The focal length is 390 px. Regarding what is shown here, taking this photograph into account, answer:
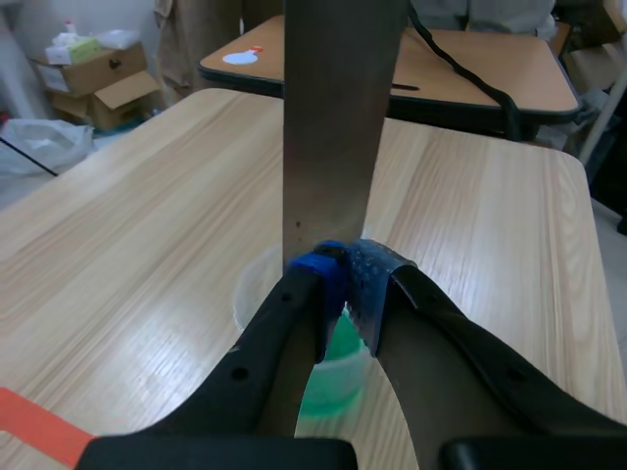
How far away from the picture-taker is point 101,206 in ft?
1.39

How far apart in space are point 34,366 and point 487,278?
0.37m

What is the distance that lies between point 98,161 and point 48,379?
31.1 centimetres

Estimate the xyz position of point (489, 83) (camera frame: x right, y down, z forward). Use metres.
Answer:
(0.303, -0.280, 0.671)

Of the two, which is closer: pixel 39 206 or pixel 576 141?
pixel 39 206

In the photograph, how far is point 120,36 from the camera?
2.01m

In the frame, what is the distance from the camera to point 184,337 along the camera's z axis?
0.986 feet

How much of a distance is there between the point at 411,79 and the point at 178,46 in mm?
687

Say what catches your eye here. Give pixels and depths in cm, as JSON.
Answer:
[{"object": "table", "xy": [128, 284], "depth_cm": 33.9}]

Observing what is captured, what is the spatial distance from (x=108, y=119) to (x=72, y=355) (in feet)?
6.83

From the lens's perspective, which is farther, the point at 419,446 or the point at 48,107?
the point at 48,107

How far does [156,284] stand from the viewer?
34.0 cm

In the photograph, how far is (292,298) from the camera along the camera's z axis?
0.08 meters

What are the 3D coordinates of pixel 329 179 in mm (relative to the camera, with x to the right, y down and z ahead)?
(4, -21, 127)

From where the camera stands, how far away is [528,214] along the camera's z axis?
1.376ft

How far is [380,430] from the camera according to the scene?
249 mm

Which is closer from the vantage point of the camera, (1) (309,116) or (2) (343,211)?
(1) (309,116)

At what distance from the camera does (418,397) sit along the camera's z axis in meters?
0.08
